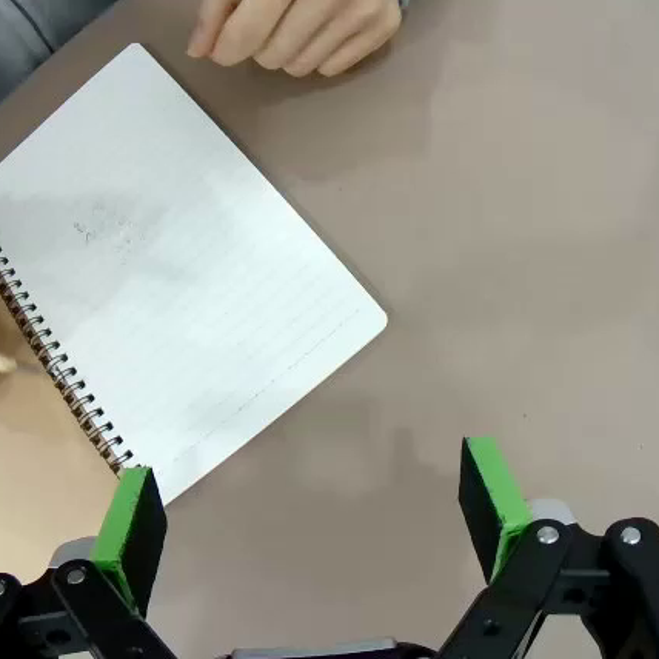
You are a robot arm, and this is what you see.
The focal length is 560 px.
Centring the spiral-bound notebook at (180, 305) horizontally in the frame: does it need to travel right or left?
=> Right.
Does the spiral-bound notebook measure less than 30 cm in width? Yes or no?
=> Yes.
